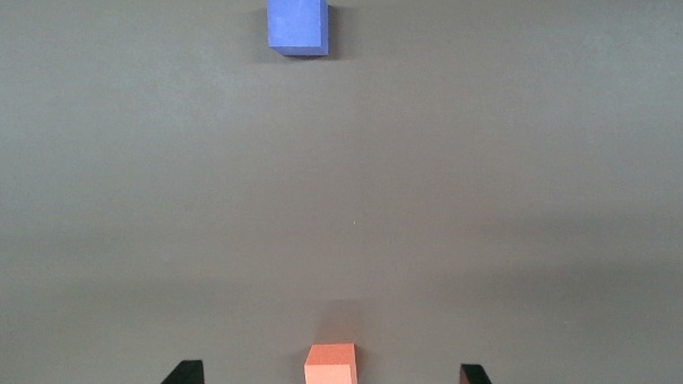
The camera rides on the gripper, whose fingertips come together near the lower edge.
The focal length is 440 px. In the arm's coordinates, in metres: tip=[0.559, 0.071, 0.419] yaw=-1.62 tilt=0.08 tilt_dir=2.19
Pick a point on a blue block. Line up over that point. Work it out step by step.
Blue block: pixel (297, 12)
Where the gripper would land: (374, 204)
Error right in the picture: about -0.081 m
Error up in the picture: about 0.227 m
Picture right, in the arm's axes = (cos(yaw), sin(yaw)) = (cos(-1.62), sin(-1.62)) = (-0.049, -0.999)
Picture up, in the arm's axes = (-sin(yaw), cos(yaw)) = (0.999, -0.049)
Move = error right * picture right + error up * picture up = -0.081 * (-0.049, -0.999) + 0.227 * (0.999, -0.049) = (0.231, 0.070) m
Goal = tip + move = (0.559, 0.071) + (0.231, 0.070) = (0.790, 0.141) m
Length of the move = sqrt(0.231^2 + 0.070^2) = 0.241 m
Lined up to begin with (within 0.02 m)? 0.241 >= 0.02, so no
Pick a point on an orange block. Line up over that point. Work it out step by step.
Orange block: pixel (330, 366)
Where the gripper would land: (374, 204)
Error right in the picture: about -0.057 m
Error up in the picture: about -0.205 m
Picture right, in the arm's axes = (cos(yaw), sin(yaw)) = (cos(-1.62), sin(-1.62)) = (-0.049, -0.999)
Picture up, in the arm's axes = (-sin(yaw), cos(yaw)) = (0.999, -0.049)
Move = error right * picture right + error up * picture up = -0.057 * (-0.049, -0.999) + (-0.205) * (0.999, -0.049) = (-0.202, 0.067) m
Goal = tip + move = (0.559, 0.071) + (-0.202, 0.067) = (0.357, 0.138) m
Length of the move = sqrt((-0.202)^2 + 0.067^2) = 0.213 m
Lined up to begin with (within 0.02 m)? 0.213 >= 0.02, so no
